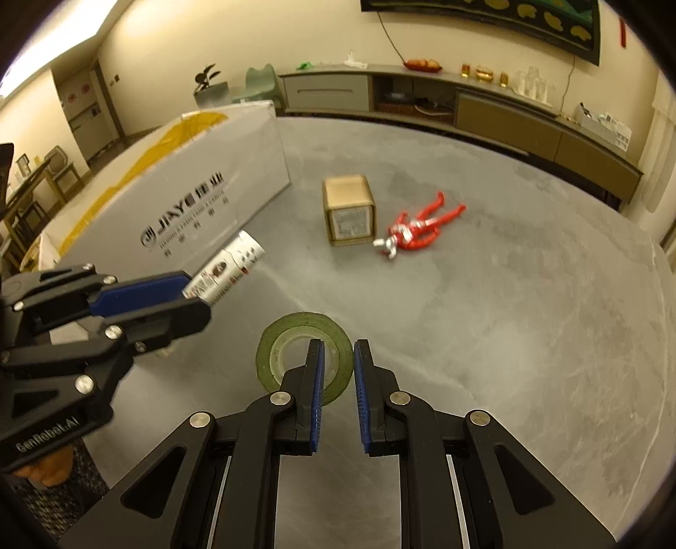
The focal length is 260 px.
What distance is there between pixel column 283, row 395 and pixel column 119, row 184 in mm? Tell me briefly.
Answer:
Best guess: 424 mm.
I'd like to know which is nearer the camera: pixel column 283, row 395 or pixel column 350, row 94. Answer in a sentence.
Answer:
It looks like pixel column 283, row 395 is nearer.
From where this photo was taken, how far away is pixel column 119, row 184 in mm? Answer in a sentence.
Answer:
Pixel column 119, row 184 sits about 286 mm away.
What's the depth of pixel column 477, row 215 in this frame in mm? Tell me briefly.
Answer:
Maybe 274 mm.
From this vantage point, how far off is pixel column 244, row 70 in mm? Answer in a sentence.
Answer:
I'd estimate 1668 mm.
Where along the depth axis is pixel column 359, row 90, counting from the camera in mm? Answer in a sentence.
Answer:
The camera is 1238 mm from pixel column 359, row 90.
